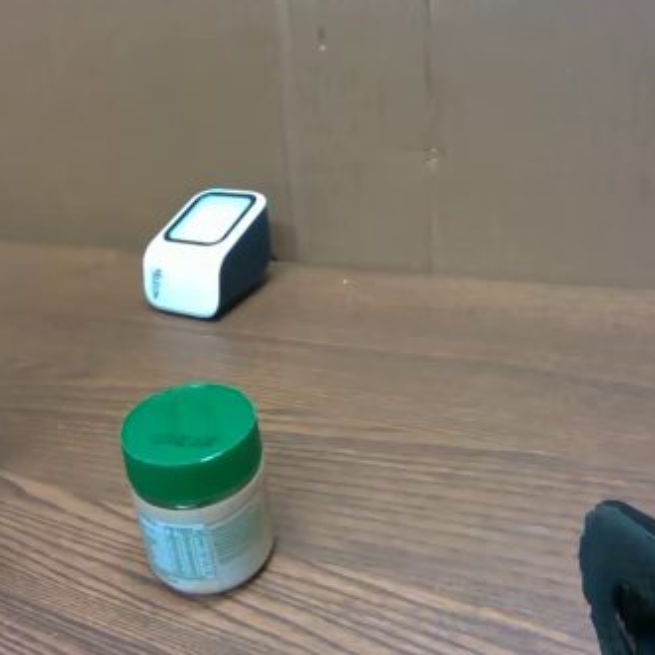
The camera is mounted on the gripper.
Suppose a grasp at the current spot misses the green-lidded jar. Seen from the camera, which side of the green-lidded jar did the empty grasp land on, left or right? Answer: Right.
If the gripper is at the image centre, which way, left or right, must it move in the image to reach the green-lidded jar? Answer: Left.
